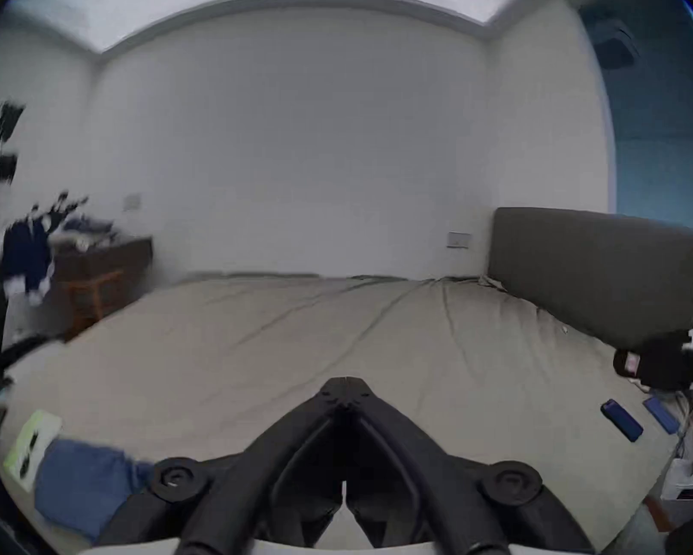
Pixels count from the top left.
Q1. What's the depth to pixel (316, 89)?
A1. 1.139 m

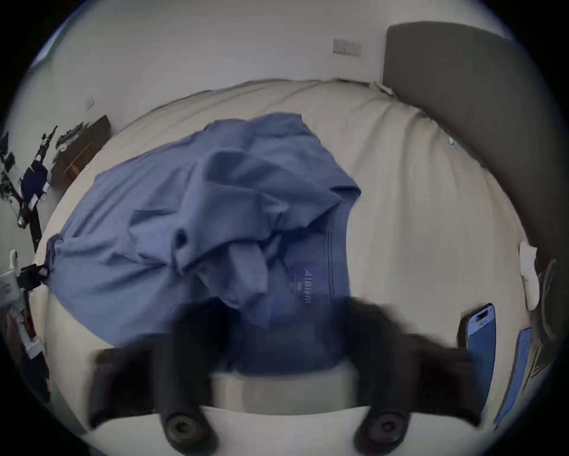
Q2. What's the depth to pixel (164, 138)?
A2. 0.323 m

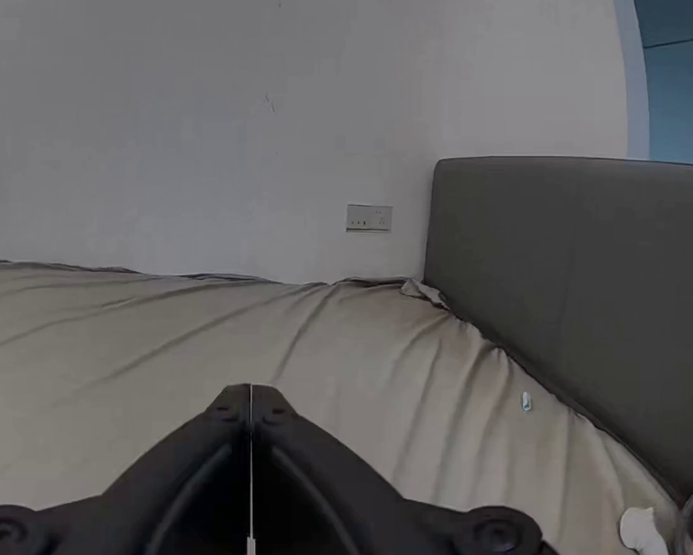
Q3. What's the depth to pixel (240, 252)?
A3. 1.276 m

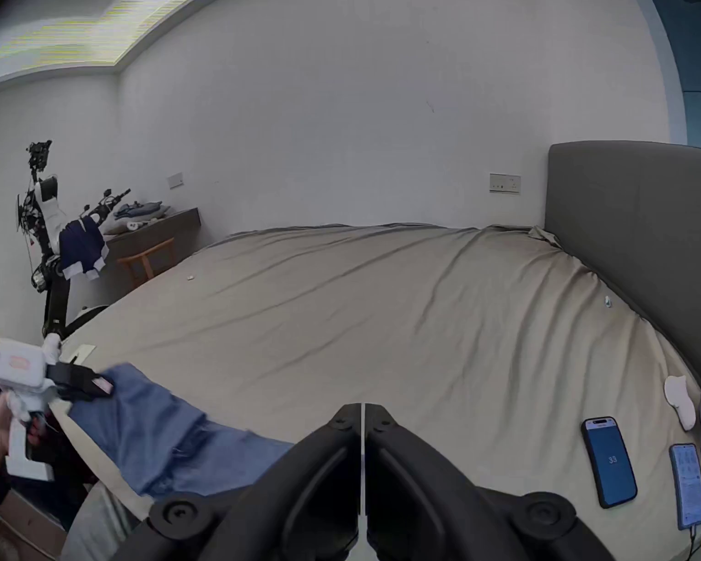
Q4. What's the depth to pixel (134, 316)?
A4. 0.723 m

